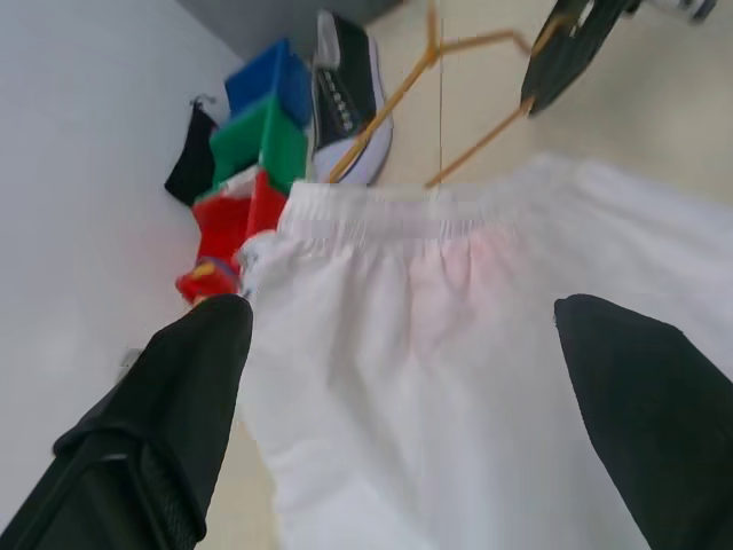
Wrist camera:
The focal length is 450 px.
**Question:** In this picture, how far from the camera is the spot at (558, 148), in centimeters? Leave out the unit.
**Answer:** 36.5

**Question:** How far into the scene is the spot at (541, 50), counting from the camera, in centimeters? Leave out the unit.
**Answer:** 26.4

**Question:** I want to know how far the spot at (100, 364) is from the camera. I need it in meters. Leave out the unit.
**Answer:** 0.547

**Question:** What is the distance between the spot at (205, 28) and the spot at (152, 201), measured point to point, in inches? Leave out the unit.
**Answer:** 12.9

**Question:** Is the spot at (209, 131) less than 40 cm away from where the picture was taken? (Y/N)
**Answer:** N

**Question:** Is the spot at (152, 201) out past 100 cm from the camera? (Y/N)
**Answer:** N

